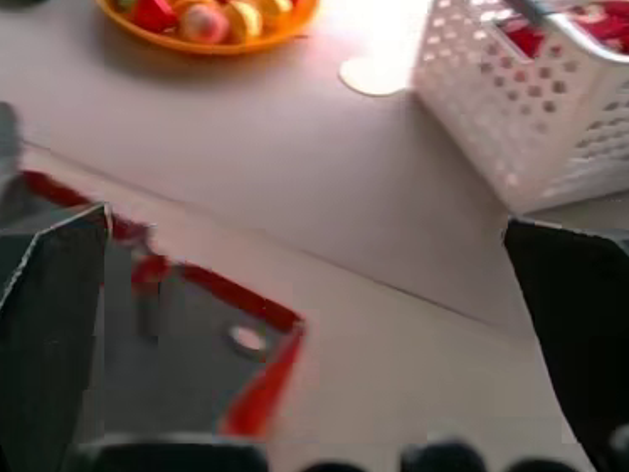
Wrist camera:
the surface at (204,126) vs the surface at (554,313) farther	the surface at (204,126)
depth to the surface at (562,289)	0.09 meters
straight-line distance the surface at (481,31) to the surface at (592,106)	0.09 meters
